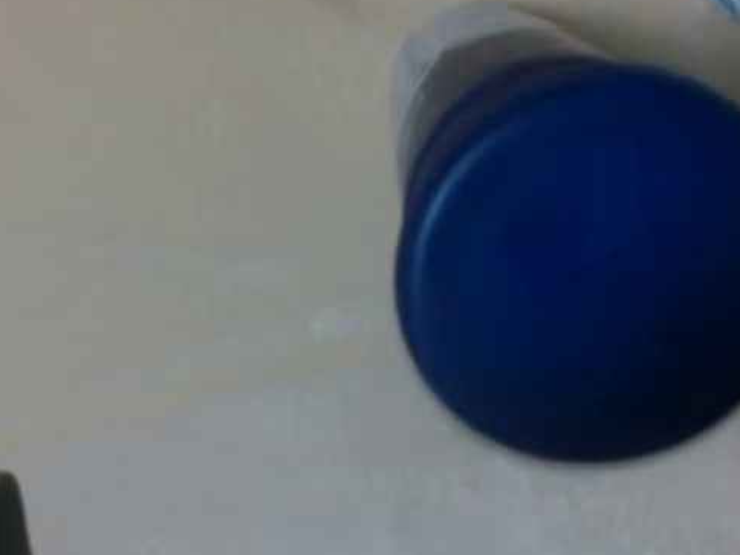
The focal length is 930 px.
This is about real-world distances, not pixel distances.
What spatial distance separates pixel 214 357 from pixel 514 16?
14.0cm

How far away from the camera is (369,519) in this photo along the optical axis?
1.053ft

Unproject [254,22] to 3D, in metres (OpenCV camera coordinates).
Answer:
(-0.033, -0.074, 0.271)

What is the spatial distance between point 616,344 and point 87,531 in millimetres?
261

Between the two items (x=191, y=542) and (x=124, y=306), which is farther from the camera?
(x=191, y=542)

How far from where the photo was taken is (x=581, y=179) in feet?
0.347

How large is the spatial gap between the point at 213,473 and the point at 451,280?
226mm

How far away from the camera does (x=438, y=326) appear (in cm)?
11.1

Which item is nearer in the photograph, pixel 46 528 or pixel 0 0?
pixel 0 0

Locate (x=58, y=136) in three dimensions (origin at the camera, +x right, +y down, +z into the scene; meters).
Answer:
(-0.094, -0.042, 0.281)

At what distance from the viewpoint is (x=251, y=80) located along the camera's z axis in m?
0.276

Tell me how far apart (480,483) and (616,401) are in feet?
0.695

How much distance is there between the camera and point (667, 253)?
10.8 centimetres

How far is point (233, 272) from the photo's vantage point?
0.294m

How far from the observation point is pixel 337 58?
27.4 centimetres

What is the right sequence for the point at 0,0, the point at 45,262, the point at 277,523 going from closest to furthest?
the point at 0,0
the point at 45,262
the point at 277,523

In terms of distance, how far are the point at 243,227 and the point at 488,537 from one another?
137 mm

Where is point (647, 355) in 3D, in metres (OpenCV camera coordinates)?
(0.033, 0.009, 0.111)

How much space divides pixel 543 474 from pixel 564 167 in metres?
0.227

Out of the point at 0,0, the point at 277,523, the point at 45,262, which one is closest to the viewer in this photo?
the point at 0,0

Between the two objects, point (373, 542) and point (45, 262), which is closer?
point (45, 262)

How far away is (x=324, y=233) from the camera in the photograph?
0.950 feet

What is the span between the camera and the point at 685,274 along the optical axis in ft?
0.354
